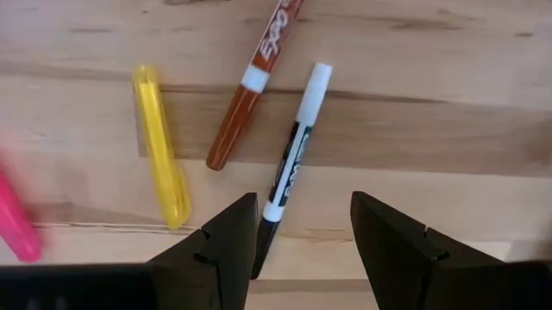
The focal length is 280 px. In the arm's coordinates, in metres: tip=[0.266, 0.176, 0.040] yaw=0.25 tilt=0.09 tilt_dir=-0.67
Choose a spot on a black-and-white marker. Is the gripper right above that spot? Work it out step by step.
Black-and-white marker: pixel (293, 168)
Where the gripper would land: (295, 155)
Offset right in the image ≈ 0.000 m
Offset up in the image ≈ -0.008 m
Image right, in the arm's axes = (cos(yaw), sin(yaw)) = (cos(0.25), sin(0.25)) = (0.969, 0.247)
Image up, in the arm's axes = (-sin(yaw), cos(yaw)) = (-0.247, 0.969)
Move = offset right × image right + offset up × image up = 0.000 × (0.969, 0.247) + (-0.008) × (-0.247, 0.969) = (0.002, -0.008) m
Goal = tip + move = (0.266, 0.176) + (0.002, -0.008) = (0.268, 0.168) m
Length of the move = √(0.002² + (-0.008)²) = 0.008 m
Lined up (within 0.02 m)? 0.008 < 0.02, so yes
